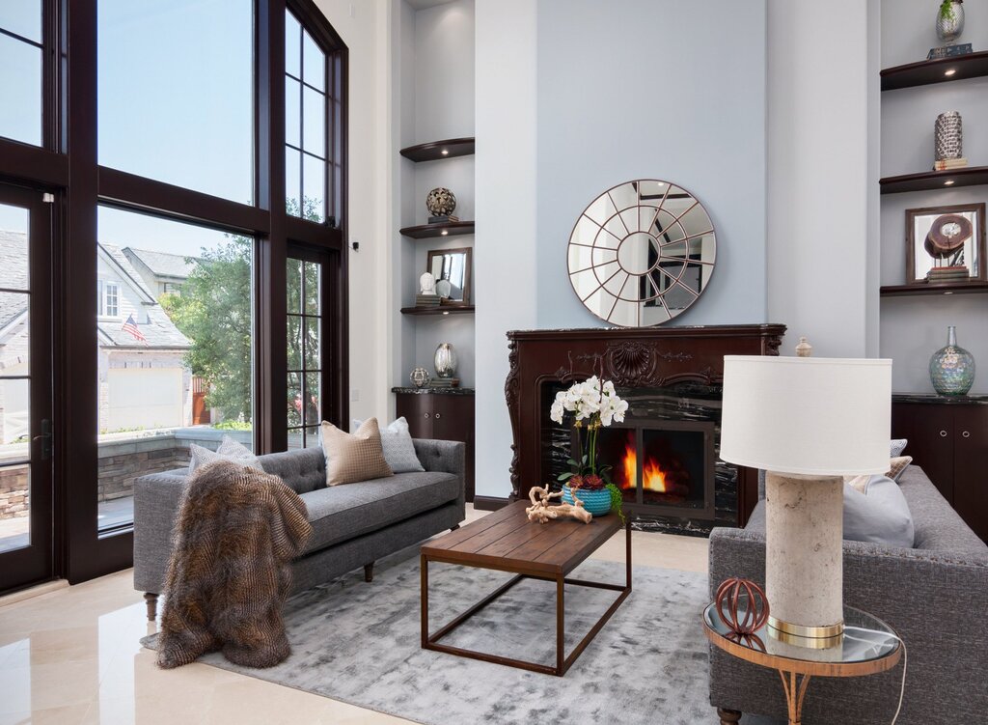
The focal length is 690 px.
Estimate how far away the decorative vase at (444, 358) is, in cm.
608.2
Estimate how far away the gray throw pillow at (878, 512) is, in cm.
215.4
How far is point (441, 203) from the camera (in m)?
6.07
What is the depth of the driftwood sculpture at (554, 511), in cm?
332.6
